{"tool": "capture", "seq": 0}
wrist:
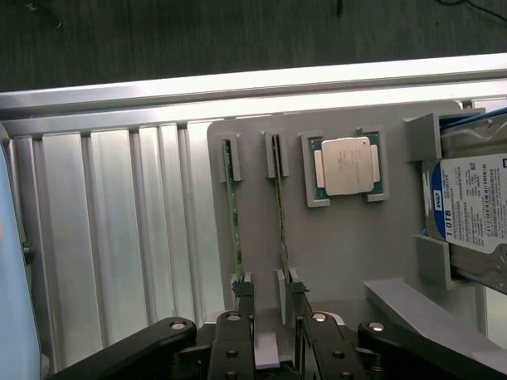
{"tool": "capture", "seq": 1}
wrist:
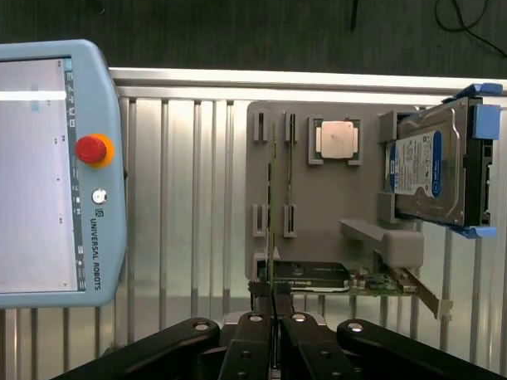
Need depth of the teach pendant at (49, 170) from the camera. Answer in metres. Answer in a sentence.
From the viewpoint of this photo, the teach pendant at (49, 170) is 0.364 m away.

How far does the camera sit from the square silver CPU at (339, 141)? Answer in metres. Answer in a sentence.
The camera sees the square silver CPU at (339, 141) at a depth of 0.381 m.

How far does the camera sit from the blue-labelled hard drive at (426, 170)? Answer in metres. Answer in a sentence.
The range from the camera to the blue-labelled hard drive at (426, 170) is 0.300 m.

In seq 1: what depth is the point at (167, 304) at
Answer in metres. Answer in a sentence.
The distance from the camera to the point at (167, 304) comes out to 0.406 m.

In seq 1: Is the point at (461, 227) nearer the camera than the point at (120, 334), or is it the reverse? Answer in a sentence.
Of the point at (461, 227) and the point at (120, 334), the lower depth value goes to the point at (461, 227).

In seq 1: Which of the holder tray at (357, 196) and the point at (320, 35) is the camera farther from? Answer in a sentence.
Comparing how far the holder tray at (357, 196) and the point at (320, 35) are from the camera, the farther is the point at (320, 35).

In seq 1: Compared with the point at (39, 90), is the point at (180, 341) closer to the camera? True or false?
true

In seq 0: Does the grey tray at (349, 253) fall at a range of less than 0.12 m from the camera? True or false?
false

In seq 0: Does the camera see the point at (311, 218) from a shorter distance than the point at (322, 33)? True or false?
true

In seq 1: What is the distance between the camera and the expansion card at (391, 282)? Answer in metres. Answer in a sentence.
The distance from the camera to the expansion card at (391, 282) is 0.351 m.

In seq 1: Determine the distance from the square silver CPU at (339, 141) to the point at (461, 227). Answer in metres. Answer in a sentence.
The point at (461, 227) lies at a distance from the square silver CPU at (339, 141) of about 0.163 m.

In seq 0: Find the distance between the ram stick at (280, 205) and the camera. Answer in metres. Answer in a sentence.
The distance between the lens and the ram stick at (280, 205) is 0.249 m.

